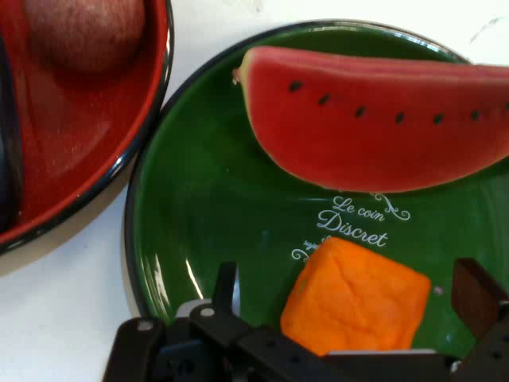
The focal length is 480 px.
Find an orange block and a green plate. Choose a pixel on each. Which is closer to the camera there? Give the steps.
Orange block: pixel (354, 306), depth ≈ 20.3 cm
Green plate: pixel (206, 207), depth ≈ 25.7 cm
Depths: 20.3 < 25.7
Closer: orange block
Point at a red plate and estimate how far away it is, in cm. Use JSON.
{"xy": [79, 151], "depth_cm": 26.3}
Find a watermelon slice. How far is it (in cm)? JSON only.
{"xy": [374, 132], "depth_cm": 21.7}
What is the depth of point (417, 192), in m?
0.27
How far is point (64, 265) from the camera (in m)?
0.25
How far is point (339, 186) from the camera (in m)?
0.25
